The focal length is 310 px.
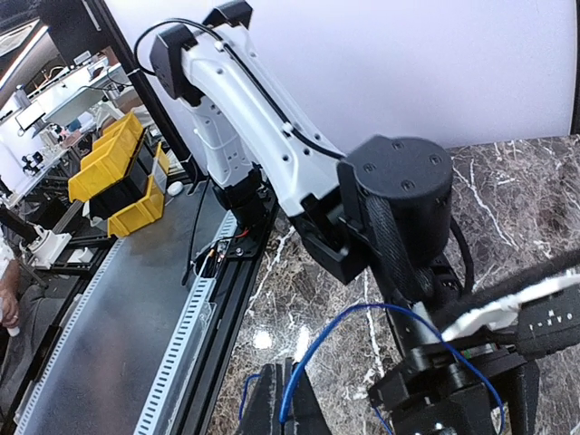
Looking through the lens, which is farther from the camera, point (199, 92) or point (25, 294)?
point (25, 294)

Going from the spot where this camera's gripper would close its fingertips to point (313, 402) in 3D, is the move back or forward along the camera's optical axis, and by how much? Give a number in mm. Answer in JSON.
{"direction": "back", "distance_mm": 25}

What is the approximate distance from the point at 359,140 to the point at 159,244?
525 mm

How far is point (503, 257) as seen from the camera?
36.7 centimetres

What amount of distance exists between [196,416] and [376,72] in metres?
0.677

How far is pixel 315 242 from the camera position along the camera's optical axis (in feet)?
0.821

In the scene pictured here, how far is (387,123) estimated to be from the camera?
63.0 cm

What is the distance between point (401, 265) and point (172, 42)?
0.253 m

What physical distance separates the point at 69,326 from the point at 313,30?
2.812 feet

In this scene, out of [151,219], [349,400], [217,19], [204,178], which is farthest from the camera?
[204,178]

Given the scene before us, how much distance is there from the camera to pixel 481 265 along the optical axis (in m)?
0.376

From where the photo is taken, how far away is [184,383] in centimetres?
41.0

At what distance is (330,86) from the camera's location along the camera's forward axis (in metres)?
0.605

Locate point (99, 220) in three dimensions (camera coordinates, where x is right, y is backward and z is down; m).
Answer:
(-0.504, -0.761, 0.007)

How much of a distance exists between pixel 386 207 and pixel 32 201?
3838 millimetres

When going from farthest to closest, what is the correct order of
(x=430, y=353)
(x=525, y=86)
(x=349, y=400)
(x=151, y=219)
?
1. (x=151, y=219)
2. (x=525, y=86)
3. (x=349, y=400)
4. (x=430, y=353)

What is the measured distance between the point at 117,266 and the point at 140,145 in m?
0.366

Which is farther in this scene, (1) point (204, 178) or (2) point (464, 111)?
(1) point (204, 178)

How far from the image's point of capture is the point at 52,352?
55.6 cm

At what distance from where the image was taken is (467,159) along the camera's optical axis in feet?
1.760

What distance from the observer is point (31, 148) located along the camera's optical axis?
102.97 inches

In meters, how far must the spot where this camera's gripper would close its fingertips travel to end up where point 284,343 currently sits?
0.341

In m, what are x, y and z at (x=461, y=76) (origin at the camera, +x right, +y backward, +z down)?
(0.365, -0.512, -0.286)

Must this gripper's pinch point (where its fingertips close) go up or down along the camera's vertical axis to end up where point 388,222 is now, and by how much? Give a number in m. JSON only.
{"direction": "up", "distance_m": 0.050}

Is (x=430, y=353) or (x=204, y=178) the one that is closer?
(x=430, y=353)

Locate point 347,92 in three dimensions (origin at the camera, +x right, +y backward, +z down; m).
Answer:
(0.139, -0.606, -0.262)

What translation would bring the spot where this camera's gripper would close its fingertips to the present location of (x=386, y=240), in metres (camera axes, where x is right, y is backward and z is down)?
(0.059, -0.076, -0.039)
